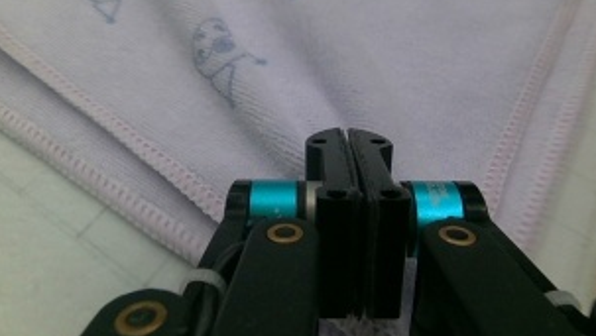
[INFO] extra depth of the spot at (301, 120) over the spot at (451, 193): 3.8 centimetres
[INFO] the spot at (187, 132) distance from lens: 11.6 centimetres
[INFO] proximity winner the spot at (193, 164) vs the spot at (95, 65): The spot at (193, 164)
[INFO] the spot at (128, 111) observed depth: 12.1 centimetres
[INFO] distance between the spot at (301, 120) and the spot at (148, 136): 4.2 centimetres
[INFO] the spot at (148, 136) distance to camera: 11.4 centimetres
